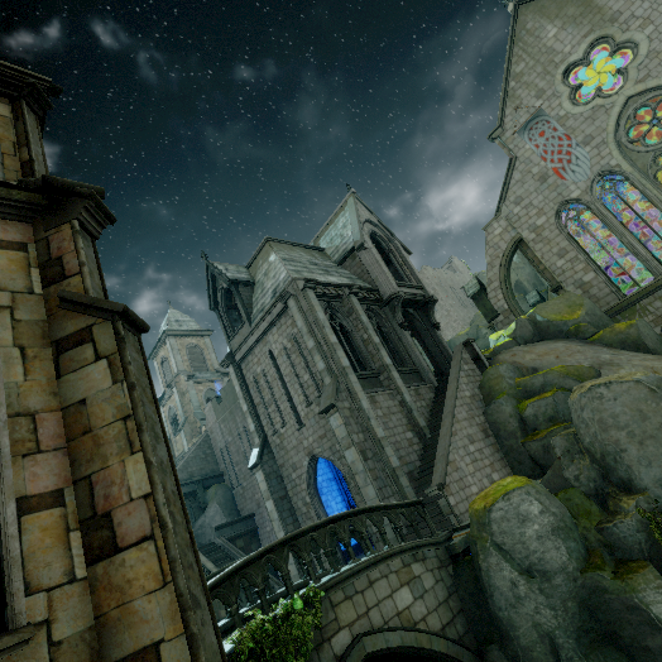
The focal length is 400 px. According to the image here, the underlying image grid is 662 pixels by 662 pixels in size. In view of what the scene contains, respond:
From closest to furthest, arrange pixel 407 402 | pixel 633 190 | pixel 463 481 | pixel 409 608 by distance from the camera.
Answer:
pixel 409 608 → pixel 463 481 → pixel 407 402 → pixel 633 190

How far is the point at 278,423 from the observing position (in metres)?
21.3

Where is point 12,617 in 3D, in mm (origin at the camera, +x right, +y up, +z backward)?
(-2841, -2549, -3324)

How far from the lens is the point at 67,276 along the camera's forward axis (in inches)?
213

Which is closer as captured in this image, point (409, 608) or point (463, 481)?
point (409, 608)

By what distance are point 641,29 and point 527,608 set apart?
2980 cm

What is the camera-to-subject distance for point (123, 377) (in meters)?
4.72

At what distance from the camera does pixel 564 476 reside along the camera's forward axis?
12.4m

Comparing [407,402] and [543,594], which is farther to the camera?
[407,402]

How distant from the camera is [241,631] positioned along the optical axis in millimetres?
7227

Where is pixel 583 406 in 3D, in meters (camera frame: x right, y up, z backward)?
(7.21, -2.20, -12.06)

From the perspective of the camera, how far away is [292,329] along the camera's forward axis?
2056 cm

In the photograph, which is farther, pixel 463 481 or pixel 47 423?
pixel 463 481

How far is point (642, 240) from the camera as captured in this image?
48.3 m

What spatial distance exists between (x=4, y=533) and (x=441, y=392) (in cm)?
2003

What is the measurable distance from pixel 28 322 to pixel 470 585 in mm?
11945

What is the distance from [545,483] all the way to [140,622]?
12531 mm

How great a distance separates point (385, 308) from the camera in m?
24.7

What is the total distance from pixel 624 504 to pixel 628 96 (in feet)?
78.5

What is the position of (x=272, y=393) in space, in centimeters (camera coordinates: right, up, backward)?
(-326, -345, -2181)

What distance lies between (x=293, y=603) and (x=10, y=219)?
823cm

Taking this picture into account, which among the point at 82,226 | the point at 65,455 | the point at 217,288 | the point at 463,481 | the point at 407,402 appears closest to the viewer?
the point at 65,455

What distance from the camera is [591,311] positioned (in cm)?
2332
